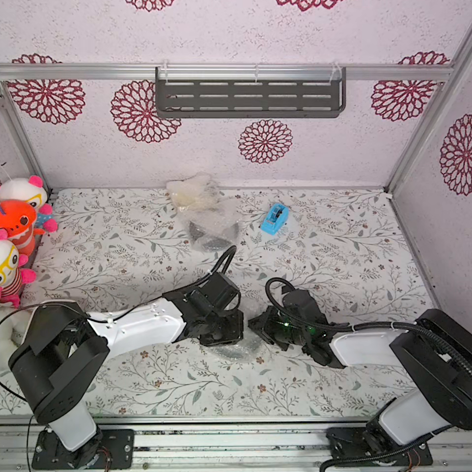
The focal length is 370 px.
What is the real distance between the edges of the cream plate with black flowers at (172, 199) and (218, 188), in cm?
15.5
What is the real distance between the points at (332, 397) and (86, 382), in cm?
59.4
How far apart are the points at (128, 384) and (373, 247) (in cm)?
78.6
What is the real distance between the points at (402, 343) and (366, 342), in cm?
10.1
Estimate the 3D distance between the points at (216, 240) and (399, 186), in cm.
67.8
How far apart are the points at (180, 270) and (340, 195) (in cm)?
61.0
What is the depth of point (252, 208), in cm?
119.5
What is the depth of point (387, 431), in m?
0.641
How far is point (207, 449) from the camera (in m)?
0.771
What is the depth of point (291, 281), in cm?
102.1
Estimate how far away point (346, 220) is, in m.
1.161
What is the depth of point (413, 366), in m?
0.489
